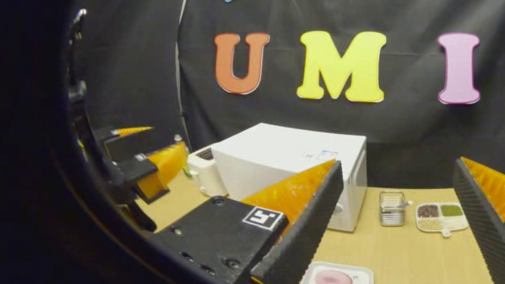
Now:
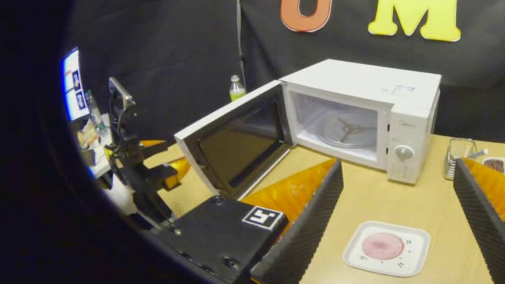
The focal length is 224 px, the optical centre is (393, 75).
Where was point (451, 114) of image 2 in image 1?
[382, 168]
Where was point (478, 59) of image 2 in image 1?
[402, 116]
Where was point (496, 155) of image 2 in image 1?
[429, 201]
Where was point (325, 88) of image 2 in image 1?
[256, 155]
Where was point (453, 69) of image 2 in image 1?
[379, 128]
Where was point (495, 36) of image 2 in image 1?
[417, 93]
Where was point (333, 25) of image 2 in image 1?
[265, 88]
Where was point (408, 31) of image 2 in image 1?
[334, 94]
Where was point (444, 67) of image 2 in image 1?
[370, 127]
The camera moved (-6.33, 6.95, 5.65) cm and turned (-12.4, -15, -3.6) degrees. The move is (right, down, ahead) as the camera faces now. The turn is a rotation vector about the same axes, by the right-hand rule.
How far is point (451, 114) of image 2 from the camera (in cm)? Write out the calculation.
In image 1: (382, 168)
Lens distortion: too large to triangulate
Estimated depth: about 88.0 cm
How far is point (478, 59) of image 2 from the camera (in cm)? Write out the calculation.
In image 1: (402, 116)
Lens distortion: too large to triangulate
Estimated depth: about 79.4 cm
